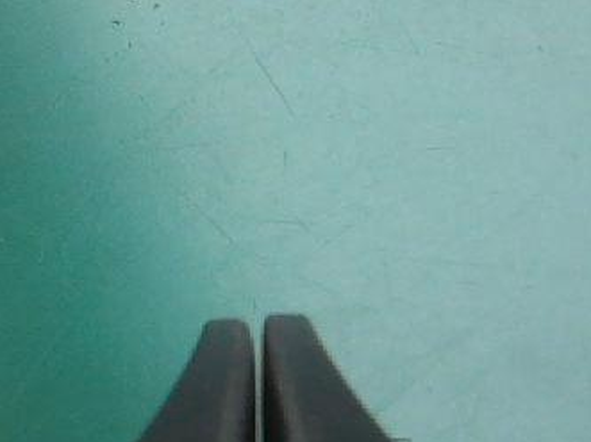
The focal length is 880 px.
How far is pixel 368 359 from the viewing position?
0.277 meters

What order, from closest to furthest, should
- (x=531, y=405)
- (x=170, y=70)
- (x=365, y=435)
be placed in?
(x=365, y=435)
(x=531, y=405)
(x=170, y=70)

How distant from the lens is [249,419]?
96 millimetres

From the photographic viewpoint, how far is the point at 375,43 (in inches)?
12.63

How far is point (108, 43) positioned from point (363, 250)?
0.415ft

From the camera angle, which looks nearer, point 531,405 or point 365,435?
point 365,435

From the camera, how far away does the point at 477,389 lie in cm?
27.2

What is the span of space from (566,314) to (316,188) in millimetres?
88

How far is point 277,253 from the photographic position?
29.2 centimetres

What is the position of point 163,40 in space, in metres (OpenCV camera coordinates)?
(-0.050, -0.069, 0.327)

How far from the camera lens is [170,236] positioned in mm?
297

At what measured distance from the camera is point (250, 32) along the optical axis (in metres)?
0.326

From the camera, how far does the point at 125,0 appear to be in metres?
0.335

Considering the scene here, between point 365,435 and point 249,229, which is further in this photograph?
point 249,229

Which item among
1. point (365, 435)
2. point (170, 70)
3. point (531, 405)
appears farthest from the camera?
point (170, 70)

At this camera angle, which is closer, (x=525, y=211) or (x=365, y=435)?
(x=365, y=435)

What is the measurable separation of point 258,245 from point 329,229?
2.4cm

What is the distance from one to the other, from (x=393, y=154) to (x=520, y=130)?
0.043m

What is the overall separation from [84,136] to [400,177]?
0.113 m

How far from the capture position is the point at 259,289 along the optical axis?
0.288 m

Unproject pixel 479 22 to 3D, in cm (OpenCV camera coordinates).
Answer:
(6.7, -7.3, 32.1)

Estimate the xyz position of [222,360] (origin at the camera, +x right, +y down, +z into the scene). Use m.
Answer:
(-0.008, 0.016, 0.102)

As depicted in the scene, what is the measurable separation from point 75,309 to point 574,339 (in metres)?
0.156
